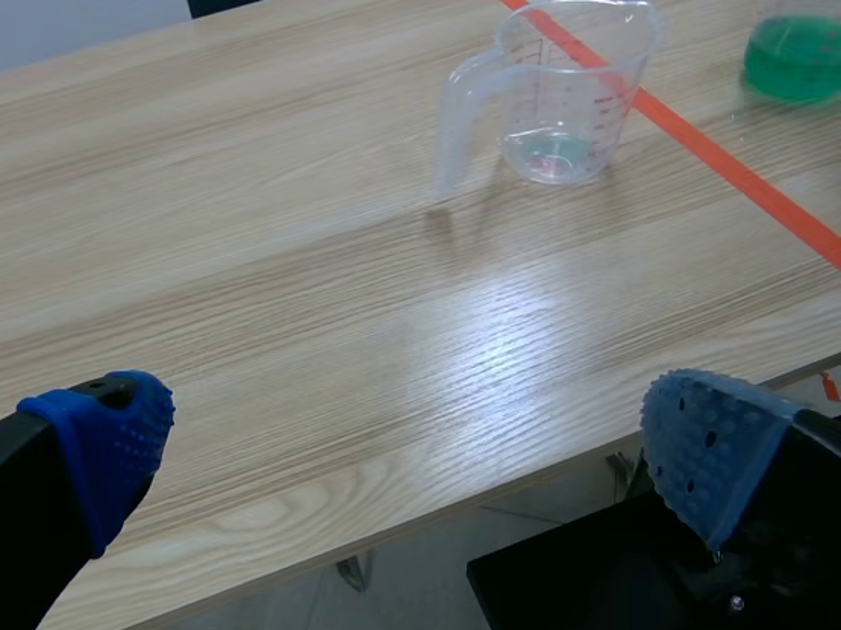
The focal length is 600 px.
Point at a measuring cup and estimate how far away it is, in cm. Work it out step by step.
Location: (579, 43)
Opposite edges: (443, 96), (634, 96)
Size in pixels = 634 - 443 = 191 px
True size ≈ 11.2 cm
Depth = focal length * true size / size in pixels = 600 * 11.2 / 191 = 35.2 cm
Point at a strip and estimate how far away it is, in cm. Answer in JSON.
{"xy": [772, 202], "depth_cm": 36.7}
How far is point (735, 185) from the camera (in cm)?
37.9
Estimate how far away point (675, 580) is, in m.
0.45
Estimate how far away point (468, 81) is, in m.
0.35
